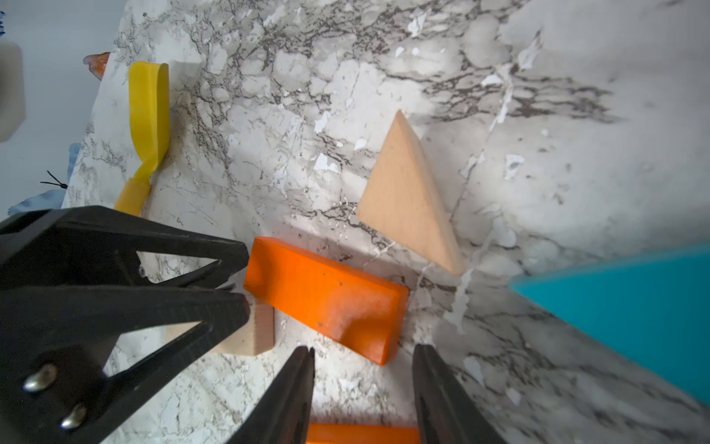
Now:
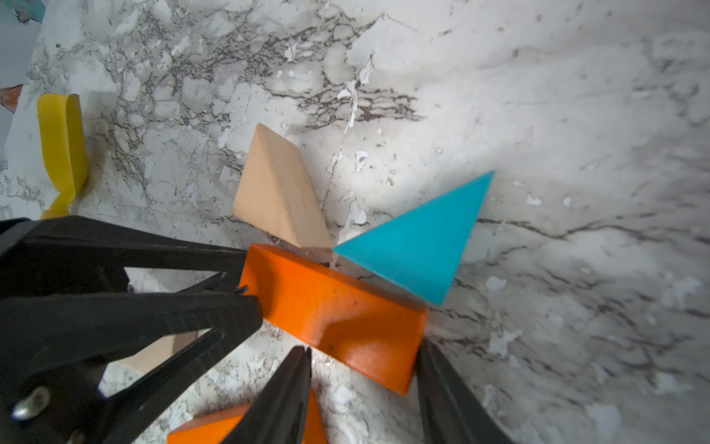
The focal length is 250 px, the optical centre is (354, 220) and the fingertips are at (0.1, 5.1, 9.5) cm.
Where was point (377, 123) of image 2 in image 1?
[541, 120]
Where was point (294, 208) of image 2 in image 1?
[440, 222]
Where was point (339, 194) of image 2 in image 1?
[477, 204]
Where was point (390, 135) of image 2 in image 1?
[562, 139]
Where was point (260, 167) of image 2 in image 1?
[401, 166]
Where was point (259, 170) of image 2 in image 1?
[399, 169]
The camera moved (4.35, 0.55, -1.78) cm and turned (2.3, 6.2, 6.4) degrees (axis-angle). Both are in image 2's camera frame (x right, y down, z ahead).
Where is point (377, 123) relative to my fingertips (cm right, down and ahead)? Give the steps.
Match in image 1: (541, 120)
Lens distortion: small
With the camera's turn undone = (541, 120) rotated by (-2.3, -6.2, -6.4) degrees = (489, 121)
Shift in x = 489 - 377 = 112 px
Pixels from centre = 489 - 354 = 135 px
Depth = (focal length · move right - pixels from centre · move ahead) / shift = (250 · 4.35 - 135 · (-1.78)) / 112 = (1087.5 - (-240.3)) / 112 = 1327.8 / 112 = 11.9 cm
Right of the camera ≈ 1.1 cm
Down from the camera ≈ -4.3 cm
Offset = (right, down, depth) - fingertips = (1.1, -4.3, 11.9) - (0.1, 5.1, 9.5) = (1.0, -9.4, 2.4) cm
Is that point where the fingertips would close? no
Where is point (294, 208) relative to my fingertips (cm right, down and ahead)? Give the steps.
Match in image 1: (440, 222)
Lens distortion: small
With the camera's turn undone = (440, 222) rotated by (-2.3, -6.2, -6.4) degrees = (411, 224)
Shift in x = 411 - 294 = 117 px
Pixels from centre = 411 - 354 = 57 px
Depth = (focal length · move right - pixels from centre · move ahead) / shift = (250 · 4.35 - 57 · (-1.78)) / 117 = (1087.5 - (-101.46)) / 117 = 1188.96 / 117 = 10.2 cm
Right of the camera = (x - centre x) · depth / focal length = (294 - 354) · 10.2 / 250 = -2.4 cm
Down from the camera = (y - centre y) · depth / focal length = (208 - 220) · 10.2 / 250 = -0.5 cm
Offset = (right, down, depth) - fingertips = (-2.4, -0.5, 10.2) - (0.1, 5.1, 9.5) = (-2.5, -5.6, 0.7) cm
Is that point where the fingertips would close? no
